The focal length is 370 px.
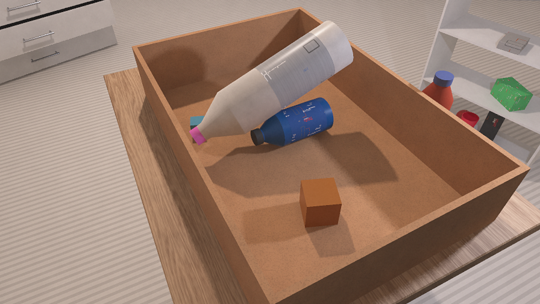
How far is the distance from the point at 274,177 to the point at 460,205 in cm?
29.9

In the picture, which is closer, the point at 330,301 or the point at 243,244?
the point at 243,244

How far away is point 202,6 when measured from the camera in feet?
8.995

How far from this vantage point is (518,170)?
50.6 centimetres

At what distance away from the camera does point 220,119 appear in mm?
629

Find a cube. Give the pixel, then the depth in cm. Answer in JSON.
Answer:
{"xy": [319, 202], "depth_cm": 55.1}

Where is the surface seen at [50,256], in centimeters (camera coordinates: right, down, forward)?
(-74.9, 35.7, 128.1)

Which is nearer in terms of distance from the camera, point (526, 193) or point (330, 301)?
point (330, 301)

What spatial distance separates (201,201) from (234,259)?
0.131 m

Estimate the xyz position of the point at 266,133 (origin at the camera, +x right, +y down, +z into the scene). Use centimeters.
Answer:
(-0.6, -3.4, 67.4)

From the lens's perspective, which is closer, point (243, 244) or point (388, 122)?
point (243, 244)

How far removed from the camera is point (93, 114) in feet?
6.031

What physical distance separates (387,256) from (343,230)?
0.422ft

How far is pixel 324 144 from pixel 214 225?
280 mm

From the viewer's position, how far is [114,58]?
2.221 m

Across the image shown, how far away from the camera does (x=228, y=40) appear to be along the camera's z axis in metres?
0.844

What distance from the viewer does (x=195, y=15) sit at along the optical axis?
2.640 meters

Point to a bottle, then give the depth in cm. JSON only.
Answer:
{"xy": [295, 123], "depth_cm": 67.6}

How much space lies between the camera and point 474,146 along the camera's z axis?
0.568 meters
